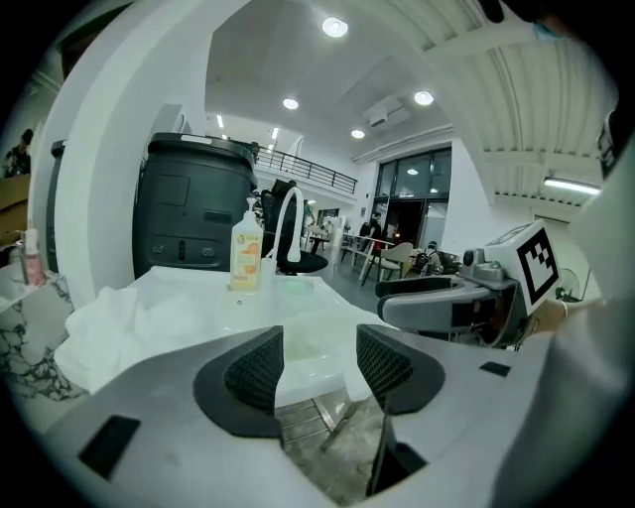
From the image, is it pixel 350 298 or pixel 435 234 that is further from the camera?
pixel 435 234

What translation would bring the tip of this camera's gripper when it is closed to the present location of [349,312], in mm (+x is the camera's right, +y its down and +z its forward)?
(78, 126, 332)

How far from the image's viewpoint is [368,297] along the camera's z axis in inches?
79.63

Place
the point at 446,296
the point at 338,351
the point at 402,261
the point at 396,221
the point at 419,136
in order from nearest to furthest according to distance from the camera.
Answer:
the point at 446,296, the point at 338,351, the point at 402,261, the point at 419,136, the point at 396,221

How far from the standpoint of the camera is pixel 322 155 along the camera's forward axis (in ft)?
19.154

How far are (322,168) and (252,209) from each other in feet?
21.655

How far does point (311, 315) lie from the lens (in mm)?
427

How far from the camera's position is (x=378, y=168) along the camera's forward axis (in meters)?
5.970

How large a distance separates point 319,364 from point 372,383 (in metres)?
0.218

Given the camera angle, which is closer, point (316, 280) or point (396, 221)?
point (316, 280)

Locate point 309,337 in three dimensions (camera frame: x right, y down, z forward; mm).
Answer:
(-29, 197, 325)

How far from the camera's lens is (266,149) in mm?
4916

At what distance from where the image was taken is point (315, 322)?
15.34 inches

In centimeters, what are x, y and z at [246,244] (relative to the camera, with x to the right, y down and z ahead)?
(-23.0, -2.9, 43.3)

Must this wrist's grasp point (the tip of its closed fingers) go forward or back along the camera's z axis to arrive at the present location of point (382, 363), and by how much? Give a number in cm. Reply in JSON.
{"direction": "back", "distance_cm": 4.5}

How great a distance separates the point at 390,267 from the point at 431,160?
482.6 cm

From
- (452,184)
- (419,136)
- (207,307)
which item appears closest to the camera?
(207,307)

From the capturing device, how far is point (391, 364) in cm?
5.9

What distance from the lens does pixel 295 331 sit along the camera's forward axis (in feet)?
1.133

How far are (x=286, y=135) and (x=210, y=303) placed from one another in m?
6.734

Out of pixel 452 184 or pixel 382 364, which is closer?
pixel 382 364

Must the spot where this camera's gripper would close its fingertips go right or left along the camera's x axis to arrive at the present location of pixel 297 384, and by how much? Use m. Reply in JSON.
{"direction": "left", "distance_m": 0.047}

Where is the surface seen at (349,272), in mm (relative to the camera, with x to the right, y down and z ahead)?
(581, 379, 3064)

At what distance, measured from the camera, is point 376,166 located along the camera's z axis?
5.891 meters

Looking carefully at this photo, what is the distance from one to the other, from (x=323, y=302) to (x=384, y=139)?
6.907m

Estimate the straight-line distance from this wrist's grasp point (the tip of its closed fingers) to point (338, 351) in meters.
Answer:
0.231

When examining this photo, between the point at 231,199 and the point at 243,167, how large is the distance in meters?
0.166
